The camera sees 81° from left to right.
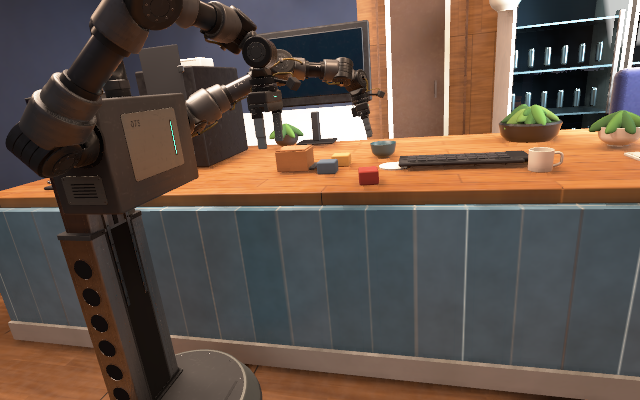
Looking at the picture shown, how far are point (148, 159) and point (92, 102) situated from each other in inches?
10.55

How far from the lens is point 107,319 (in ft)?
3.664

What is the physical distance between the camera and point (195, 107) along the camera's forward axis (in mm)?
1211

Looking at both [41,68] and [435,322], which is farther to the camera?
[41,68]

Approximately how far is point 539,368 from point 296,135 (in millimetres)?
1853

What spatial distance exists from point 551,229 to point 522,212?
11.3cm

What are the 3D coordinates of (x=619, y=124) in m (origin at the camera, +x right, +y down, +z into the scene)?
(1.360, -0.343, 1.694)

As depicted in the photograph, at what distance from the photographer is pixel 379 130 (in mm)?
4354

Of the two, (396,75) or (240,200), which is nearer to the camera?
(240,200)

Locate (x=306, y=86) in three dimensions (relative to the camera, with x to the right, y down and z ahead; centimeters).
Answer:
(-9.2, -77.8, 255.6)

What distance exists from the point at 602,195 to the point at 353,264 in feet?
2.923

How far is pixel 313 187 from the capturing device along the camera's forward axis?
155.5cm

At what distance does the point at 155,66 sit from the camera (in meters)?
2.003

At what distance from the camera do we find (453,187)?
138.5cm

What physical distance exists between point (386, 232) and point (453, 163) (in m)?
0.484

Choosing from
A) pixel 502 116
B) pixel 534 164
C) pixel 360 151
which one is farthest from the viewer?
pixel 502 116

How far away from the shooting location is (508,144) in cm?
206.3

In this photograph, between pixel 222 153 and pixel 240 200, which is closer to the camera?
pixel 240 200

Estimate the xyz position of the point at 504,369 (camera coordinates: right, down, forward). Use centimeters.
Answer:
(72.1, 66.2, 145.8)

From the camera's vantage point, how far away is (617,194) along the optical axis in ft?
4.068

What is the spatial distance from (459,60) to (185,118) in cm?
358.6

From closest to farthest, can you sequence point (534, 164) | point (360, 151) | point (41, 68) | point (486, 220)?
1. point (486, 220)
2. point (534, 164)
3. point (360, 151)
4. point (41, 68)

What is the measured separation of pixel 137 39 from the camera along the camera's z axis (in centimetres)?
68.5
